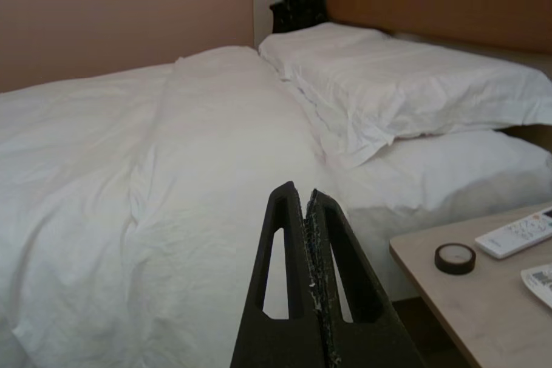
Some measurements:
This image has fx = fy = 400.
Input: Would the black tape roll be on the right or left hand side of a person looking over the camera's shoulder?
A. left
B. right
Output: B. right
Input: Which vertical edge of the frame is the closest one to the black tape roll, right or left?
A. left
B. right
Output: B. right
